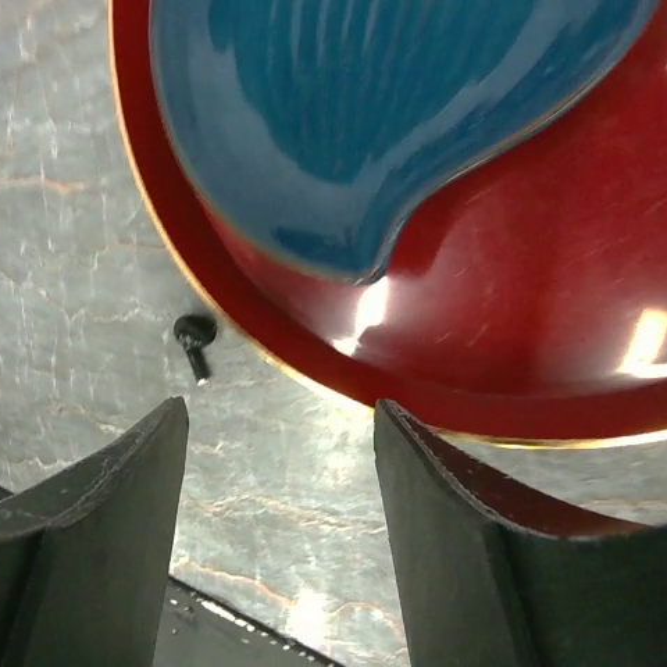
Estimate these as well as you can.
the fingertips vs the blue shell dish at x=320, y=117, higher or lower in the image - lower
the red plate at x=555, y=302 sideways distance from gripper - right: 92 millimeters
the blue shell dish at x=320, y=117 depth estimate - 185 millimeters
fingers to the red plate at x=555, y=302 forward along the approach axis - 45 millimeters
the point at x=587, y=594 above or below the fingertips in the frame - below
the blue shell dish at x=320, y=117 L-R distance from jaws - right: 14 millimeters
